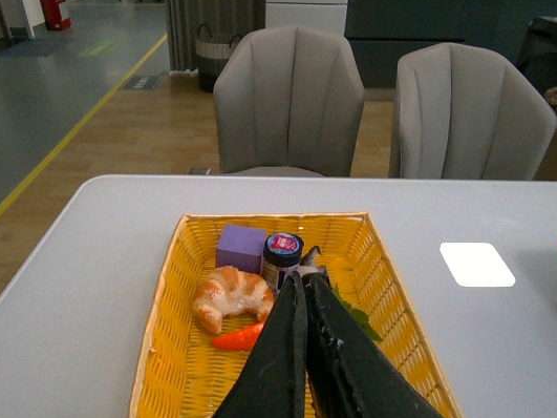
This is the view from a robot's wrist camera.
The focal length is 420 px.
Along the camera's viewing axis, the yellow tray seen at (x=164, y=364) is 41.9 centimeters out.
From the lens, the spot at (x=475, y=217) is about 75.3 centimeters away.
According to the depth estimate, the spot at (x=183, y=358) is 45.8 centimeters from the camera.
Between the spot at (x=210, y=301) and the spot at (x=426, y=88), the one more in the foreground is the spot at (x=210, y=301).
